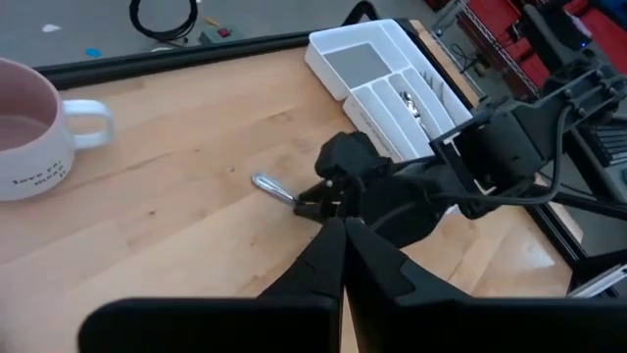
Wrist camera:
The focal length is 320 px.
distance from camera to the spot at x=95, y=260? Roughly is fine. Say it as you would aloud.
Twelve inches
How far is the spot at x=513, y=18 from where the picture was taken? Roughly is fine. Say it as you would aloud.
Eighty-eight inches
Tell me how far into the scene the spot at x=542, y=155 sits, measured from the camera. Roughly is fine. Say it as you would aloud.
Eleven inches
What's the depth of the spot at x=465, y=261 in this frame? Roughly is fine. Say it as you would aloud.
Twenty-two inches
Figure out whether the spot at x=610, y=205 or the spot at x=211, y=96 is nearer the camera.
The spot at x=211, y=96
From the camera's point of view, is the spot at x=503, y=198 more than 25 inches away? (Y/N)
N
